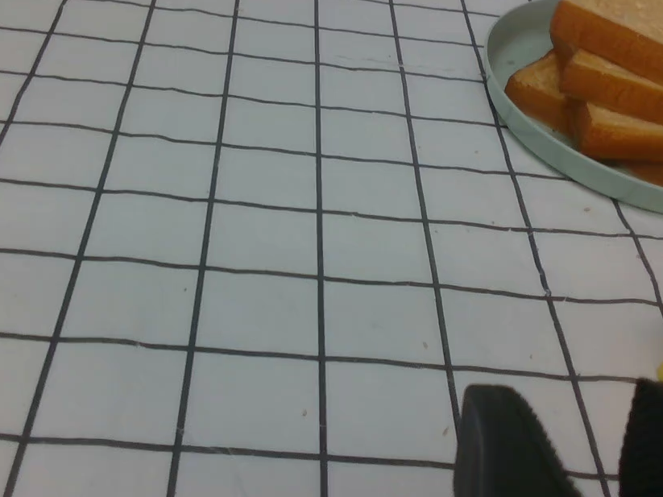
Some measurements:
**Is the gap between the camera and point (616, 91) smaller than 71 cm? (yes/no)**
yes

**how far is point (507, 255) from point (18, 81) in real life
(Unit: cm)**
approximately 24.5 cm

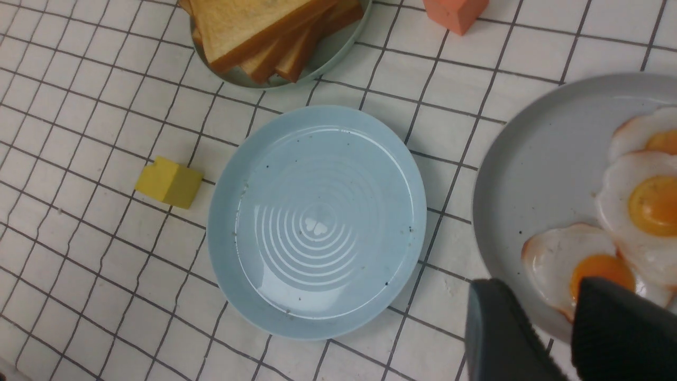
**Is the gap between the camera and point (122, 234) smaller than 70 cm? (yes/no)**
yes

**how far is point (291, 80) from point (209, 299) in real life
(Unit: cm)**
approximately 20.0 cm

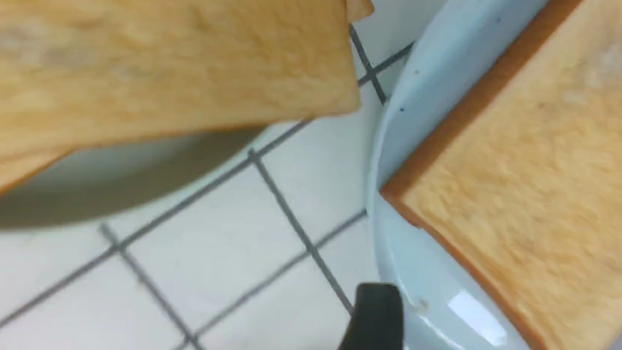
**Is the gap between the camera and point (64, 104) smaller than 9 cm? (yes/no)**
no

**how far is point (83, 234) from point (246, 171) in real life
(Unit: cm)**
approximately 5.1 cm

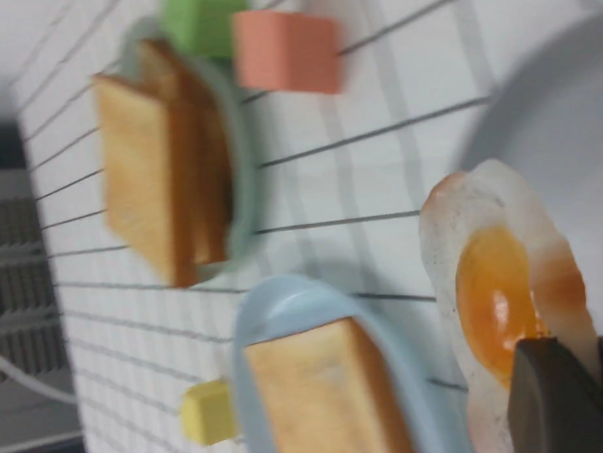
**Is the gap between the camera and point (377, 130) smaller than 57 cm? (yes/no)**
yes

**how far is point (446, 141) from point (153, 228) in real life
(Unit: cm)**
approximately 21.9 cm

